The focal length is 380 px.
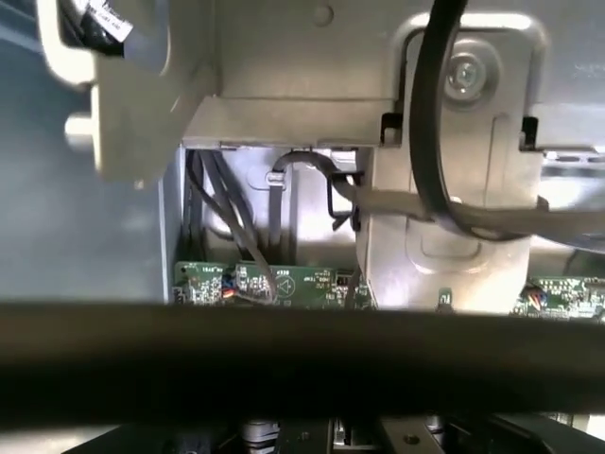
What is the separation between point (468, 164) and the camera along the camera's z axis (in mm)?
106

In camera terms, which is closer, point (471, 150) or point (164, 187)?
point (471, 150)

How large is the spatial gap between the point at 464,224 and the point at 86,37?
11.4 centimetres

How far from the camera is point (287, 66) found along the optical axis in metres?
0.105

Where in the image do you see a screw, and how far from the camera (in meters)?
(463, 70), 0.103 meters

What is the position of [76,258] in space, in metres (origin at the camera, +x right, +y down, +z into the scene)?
(-0.125, 0.015, 0.203)

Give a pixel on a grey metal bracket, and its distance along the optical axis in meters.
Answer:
(463, 169), 0.107 meters

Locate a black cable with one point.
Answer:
(422, 143)

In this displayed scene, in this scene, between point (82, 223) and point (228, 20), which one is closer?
point (228, 20)

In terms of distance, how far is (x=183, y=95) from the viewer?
0.264 feet

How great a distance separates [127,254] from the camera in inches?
8.13

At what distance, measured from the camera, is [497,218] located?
86mm

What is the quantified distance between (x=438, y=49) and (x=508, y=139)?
1.98 inches

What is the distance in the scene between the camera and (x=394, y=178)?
0.108 meters

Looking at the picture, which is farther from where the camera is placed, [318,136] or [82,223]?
[82,223]

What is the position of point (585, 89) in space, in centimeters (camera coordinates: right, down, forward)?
(7.9, -4.0, 10.4)

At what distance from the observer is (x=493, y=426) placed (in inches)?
3.36

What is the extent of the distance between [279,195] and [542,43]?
0.135 m

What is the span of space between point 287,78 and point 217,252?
5.21 inches

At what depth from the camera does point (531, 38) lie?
0.101 m
